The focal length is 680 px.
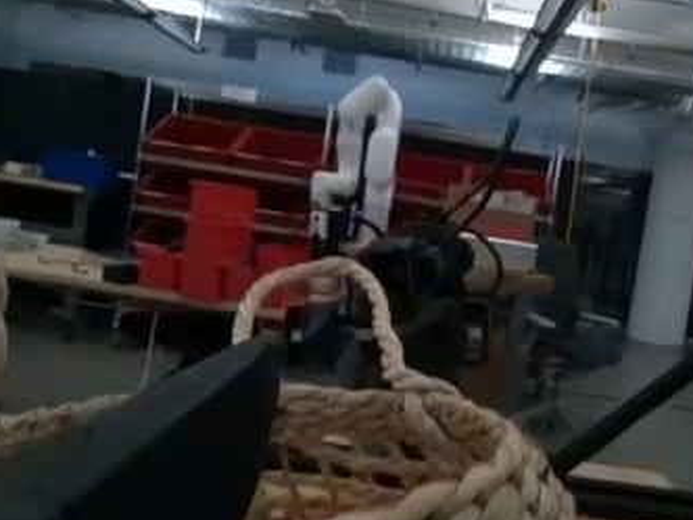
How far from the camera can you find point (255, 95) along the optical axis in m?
5.708

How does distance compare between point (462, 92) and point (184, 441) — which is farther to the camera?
point (462, 92)

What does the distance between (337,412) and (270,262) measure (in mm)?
2309

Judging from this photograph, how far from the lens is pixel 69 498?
0.206ft

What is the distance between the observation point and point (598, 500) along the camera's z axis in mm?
779

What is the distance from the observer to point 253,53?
571.8 centimetres

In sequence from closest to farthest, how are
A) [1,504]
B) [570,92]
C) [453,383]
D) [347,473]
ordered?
1. [1,504]
2. [347,473]
3. [453,383]
4. [570,92]

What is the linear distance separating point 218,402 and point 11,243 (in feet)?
12.098

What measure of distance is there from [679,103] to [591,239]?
136.8 cm

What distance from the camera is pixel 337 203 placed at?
9.344ft

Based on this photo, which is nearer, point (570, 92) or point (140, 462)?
point (140, 462)

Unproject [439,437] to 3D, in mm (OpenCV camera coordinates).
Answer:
(47, 90, 339)

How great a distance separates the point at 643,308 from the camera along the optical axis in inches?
202.15

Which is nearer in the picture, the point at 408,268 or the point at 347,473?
the point at 347,473

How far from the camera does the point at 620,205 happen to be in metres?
5.194

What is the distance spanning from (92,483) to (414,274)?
546 mm

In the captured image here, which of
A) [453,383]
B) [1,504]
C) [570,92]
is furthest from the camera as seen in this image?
[570,92]

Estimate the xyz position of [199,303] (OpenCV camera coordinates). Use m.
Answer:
(-0.521, 0.160, 2.581)

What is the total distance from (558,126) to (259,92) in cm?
245.6

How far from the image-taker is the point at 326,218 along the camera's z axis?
287.5 centimetres

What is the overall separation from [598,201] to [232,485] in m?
5.548

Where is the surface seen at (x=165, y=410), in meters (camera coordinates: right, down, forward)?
(-0.020, 0.017, 0.082)

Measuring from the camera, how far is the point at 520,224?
366.3 cm
